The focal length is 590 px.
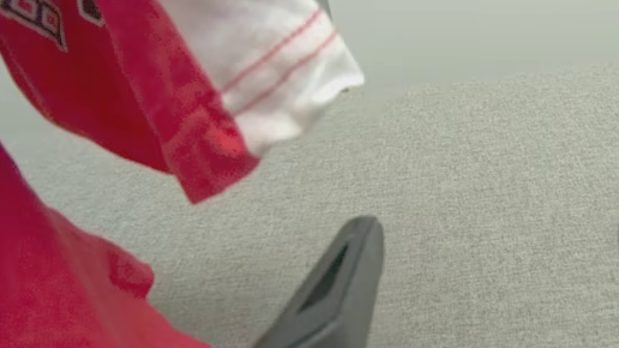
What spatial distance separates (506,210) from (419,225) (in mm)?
45

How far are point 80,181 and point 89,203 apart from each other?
3.6 cm

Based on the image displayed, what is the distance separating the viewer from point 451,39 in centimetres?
74.3

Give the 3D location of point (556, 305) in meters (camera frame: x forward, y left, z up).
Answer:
(0.227, -0.100, -0.055)

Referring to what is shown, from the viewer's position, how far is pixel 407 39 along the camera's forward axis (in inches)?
29.77

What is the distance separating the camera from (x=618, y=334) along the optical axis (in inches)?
8.18

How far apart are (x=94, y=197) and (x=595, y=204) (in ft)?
0.951

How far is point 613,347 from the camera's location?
0.204 meters

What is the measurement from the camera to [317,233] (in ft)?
1.012

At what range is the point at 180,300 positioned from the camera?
0.949 ft

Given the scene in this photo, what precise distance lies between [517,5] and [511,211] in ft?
1.640

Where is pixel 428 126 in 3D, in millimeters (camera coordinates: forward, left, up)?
(386, -78, 31)

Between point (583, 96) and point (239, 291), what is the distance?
0.262 meters

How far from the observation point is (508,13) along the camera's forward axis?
711 mm

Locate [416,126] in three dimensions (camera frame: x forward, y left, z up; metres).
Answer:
(0.390, -0.070, 0.032)

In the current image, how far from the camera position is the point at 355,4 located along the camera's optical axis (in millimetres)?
748

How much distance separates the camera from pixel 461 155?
0.343m
